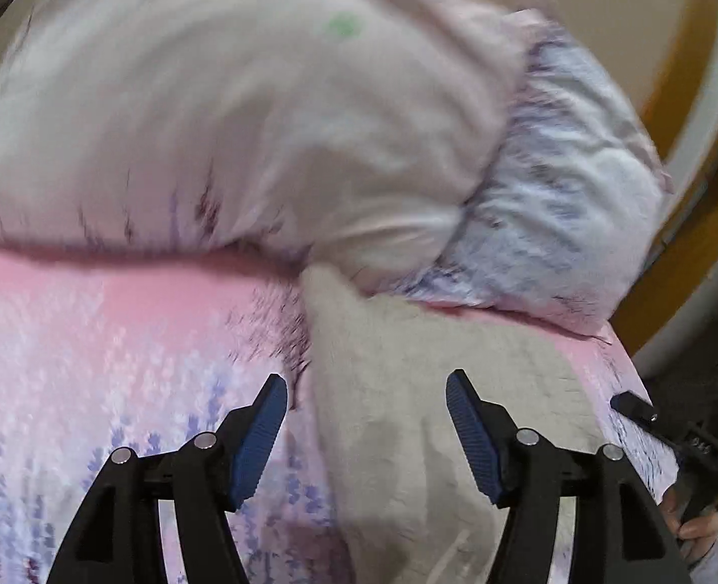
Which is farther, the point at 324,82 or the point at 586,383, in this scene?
the point at 586,383

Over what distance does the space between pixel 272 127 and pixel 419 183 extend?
125mm

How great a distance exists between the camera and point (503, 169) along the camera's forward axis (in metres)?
0.30

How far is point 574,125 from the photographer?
0.26m

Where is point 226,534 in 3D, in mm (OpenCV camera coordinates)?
(-28, 50, 45)

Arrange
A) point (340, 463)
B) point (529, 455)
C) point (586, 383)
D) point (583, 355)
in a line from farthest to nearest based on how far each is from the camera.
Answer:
point (583, 355) > point (586, 383) > point (340, 463) > point (529, 455)

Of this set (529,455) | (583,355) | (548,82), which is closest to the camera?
(529,455)

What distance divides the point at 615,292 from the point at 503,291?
0.24 meters

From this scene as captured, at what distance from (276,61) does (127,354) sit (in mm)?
207

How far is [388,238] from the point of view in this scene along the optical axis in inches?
10.12

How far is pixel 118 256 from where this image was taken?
8.10 inches

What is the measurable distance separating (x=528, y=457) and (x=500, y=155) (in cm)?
32.7

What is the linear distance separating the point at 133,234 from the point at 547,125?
423mm

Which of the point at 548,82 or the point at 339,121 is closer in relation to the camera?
the point at 339,121

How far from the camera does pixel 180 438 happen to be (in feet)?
0.46

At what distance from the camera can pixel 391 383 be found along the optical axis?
0.17 meters

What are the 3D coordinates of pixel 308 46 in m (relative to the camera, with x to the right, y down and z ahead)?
(-0.032, -0.151, 0.145)

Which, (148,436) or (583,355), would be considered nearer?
(148,436)

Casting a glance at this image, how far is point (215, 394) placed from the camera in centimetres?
16.7

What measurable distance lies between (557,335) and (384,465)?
0.41 m

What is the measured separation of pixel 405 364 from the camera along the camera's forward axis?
186 millimetres

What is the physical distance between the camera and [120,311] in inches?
7.04

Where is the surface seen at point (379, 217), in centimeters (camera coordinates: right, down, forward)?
(1.6, -5.9, 24.3)
